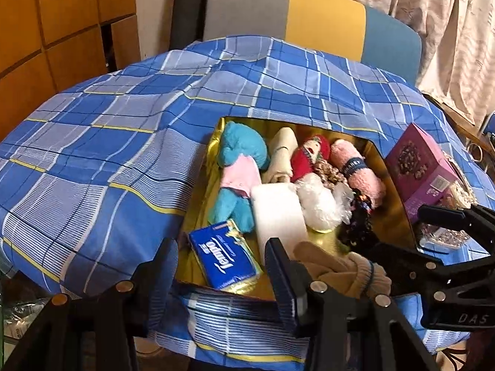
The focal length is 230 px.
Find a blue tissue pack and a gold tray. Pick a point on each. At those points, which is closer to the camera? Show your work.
Blue tissue pack: at (230, 268), depth ≈ 21.0 cm
Gold tray: at (391, 223), depth ≈ 25.1 cm
Comparison: 21.0 < 25.1
Closer to the camera: blue tissue pack
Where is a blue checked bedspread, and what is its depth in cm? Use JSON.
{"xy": [78, 196], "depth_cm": 30.1}
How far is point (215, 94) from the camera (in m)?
0.515
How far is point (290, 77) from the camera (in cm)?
61.0
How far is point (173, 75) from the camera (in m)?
0.621
